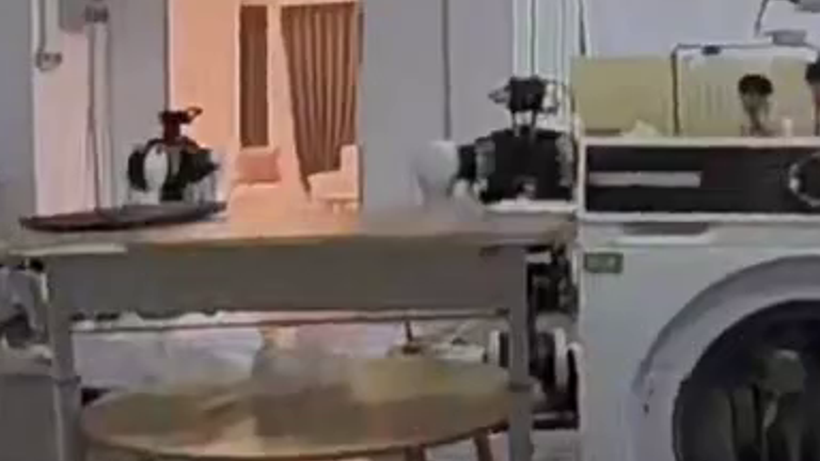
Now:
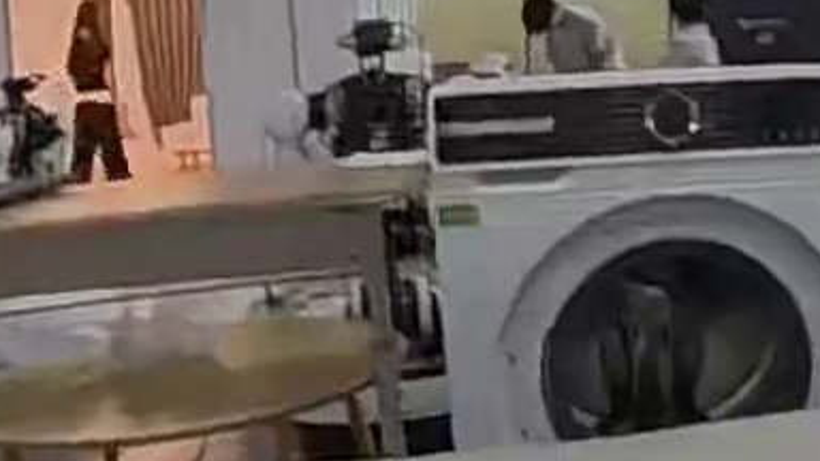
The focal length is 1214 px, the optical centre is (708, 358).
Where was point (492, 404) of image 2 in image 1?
[621, 452]
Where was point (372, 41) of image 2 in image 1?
[525, 98]
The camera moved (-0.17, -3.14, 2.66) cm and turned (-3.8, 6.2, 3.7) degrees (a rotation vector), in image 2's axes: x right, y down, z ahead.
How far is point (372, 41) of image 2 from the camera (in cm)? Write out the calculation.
In image 1: (525, 98)
Lens distortion: too large to triangulate
Depth by eye: about 284.9 cm
